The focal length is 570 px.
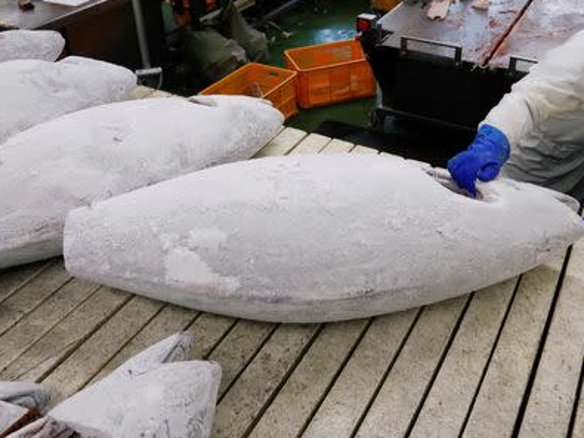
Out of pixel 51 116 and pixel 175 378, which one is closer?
pixel 175 378

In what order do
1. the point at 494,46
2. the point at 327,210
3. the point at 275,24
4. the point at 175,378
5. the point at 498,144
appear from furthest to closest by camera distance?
1. the point at 275,24
2. the point at 494,46
3. the point at 498,144
4. the point at 327,210
5. the point at 175,378

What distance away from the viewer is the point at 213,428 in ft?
4.33

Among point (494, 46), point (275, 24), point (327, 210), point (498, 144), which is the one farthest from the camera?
point (275, 24)

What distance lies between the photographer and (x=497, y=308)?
1.58 m

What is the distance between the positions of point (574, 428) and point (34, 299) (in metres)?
1.36

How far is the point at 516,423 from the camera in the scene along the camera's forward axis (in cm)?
133

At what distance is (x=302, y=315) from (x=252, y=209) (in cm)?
29

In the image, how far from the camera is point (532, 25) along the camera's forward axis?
121 inches

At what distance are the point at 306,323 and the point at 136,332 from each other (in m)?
0.44

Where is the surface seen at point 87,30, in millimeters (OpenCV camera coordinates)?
(-1334, -1231, 3544)

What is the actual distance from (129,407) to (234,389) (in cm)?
30

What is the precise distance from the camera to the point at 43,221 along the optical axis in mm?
1595

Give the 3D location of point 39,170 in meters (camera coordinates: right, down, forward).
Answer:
(-0.74, -0.14, 1.63)

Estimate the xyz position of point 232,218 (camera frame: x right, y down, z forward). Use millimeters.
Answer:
(-152, -8, 1454)

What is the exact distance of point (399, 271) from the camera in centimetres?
145

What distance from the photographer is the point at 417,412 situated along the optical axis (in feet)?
4.42

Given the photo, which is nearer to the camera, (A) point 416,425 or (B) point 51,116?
(A) point 416,425

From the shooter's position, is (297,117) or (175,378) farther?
(297,117)

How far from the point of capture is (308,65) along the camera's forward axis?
176 inches

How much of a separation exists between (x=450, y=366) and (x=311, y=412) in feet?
1.16

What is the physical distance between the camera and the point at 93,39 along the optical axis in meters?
3.64

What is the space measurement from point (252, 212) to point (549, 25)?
242 centimetres
